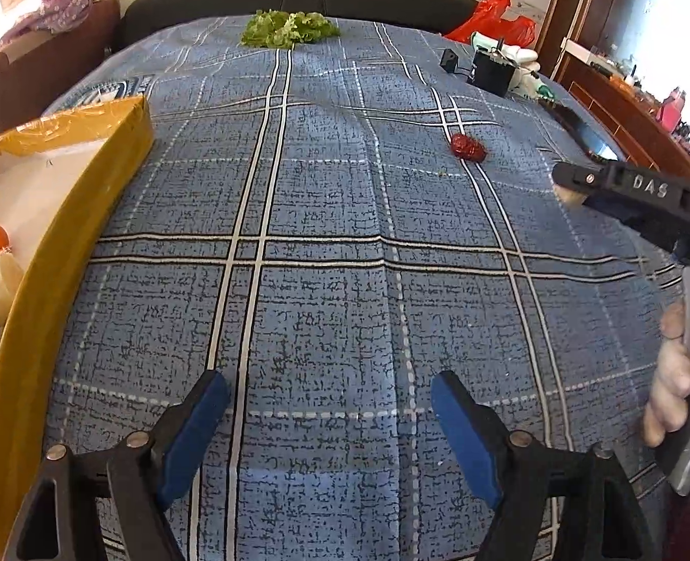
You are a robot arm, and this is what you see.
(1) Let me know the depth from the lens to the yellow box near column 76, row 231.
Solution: Approximately 0.116 m.
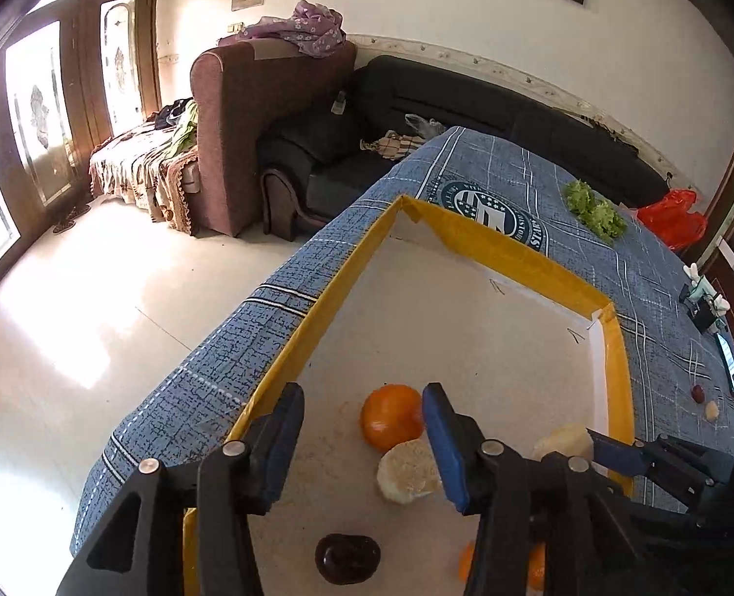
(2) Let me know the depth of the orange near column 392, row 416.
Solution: Approximately 0.136 m.
